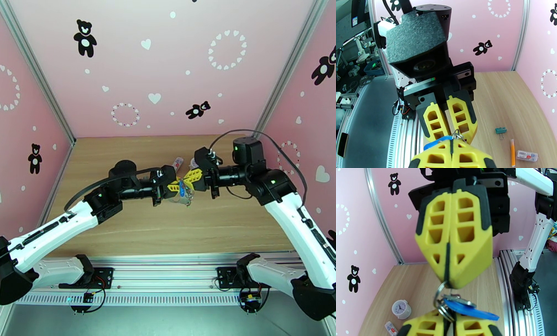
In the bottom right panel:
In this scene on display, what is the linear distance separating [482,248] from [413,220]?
0.682 m

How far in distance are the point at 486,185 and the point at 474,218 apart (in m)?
0.054

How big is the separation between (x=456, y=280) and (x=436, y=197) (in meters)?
0.063

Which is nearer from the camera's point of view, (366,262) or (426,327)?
(426,327)

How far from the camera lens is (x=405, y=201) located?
1.960 feet

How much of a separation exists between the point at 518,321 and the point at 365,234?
89.1 centimetres

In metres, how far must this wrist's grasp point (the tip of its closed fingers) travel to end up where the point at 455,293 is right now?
0.431

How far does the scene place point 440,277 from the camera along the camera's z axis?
2.44 inches

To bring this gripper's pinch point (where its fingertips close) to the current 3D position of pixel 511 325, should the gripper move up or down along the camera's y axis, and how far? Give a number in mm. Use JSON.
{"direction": "down", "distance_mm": 209}

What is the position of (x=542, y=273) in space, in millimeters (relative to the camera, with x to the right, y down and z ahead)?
(481, 98, 440)

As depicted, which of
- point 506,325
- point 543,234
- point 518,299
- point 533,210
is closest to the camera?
point 543,234

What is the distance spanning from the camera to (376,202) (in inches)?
23.34

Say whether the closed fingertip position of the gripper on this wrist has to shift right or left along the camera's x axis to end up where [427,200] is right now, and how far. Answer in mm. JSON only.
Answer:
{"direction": "left", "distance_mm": 20}

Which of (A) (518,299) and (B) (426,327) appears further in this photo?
(A) (518,299)

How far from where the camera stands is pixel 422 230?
0.075 m

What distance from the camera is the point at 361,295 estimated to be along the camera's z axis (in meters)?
0.467

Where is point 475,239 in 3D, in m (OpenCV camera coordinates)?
(0.014, -0.008, 0.062)

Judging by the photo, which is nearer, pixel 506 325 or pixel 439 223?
pixel 439 223

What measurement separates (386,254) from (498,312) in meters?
0.772

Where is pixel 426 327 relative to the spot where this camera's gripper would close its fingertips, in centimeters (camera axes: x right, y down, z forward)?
(-1.9, 0.5, -2.0)

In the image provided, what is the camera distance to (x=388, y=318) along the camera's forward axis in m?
0.433

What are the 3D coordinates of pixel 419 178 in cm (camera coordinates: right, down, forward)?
(-16.3, -41.1, 50.7)

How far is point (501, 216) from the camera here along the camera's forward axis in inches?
4.15

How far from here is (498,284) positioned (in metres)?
0.480

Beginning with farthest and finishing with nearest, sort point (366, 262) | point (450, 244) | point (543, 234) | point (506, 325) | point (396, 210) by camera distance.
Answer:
point (396, 210)
point (366, 262)
point (506, 325)
point (543, 234)
point (450, 244)

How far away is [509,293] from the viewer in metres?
0.433

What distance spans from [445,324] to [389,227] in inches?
31.89
